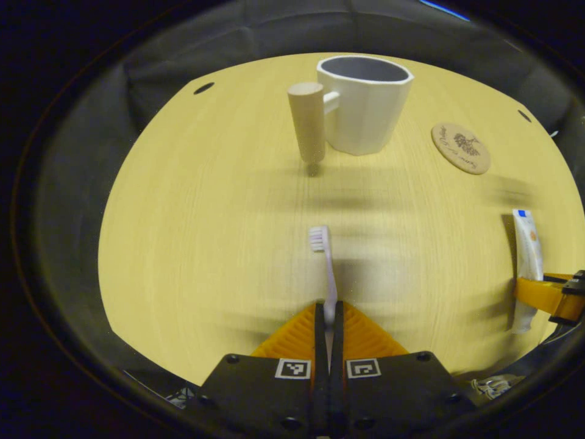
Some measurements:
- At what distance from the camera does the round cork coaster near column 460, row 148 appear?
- 15.4 cm
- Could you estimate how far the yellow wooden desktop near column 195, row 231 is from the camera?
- 18.7 cm
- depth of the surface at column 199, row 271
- 17.5 cm
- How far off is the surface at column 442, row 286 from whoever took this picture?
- 12.7 cm
